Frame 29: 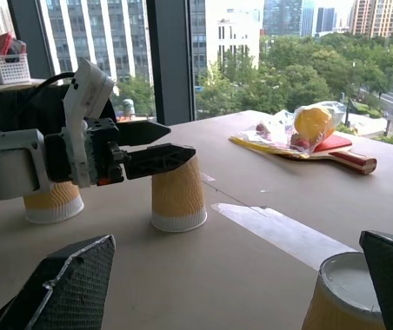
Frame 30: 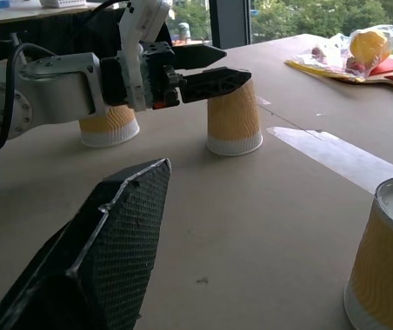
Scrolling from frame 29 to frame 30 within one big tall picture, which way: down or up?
down
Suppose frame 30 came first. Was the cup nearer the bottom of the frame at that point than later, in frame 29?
no
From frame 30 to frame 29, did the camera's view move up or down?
up
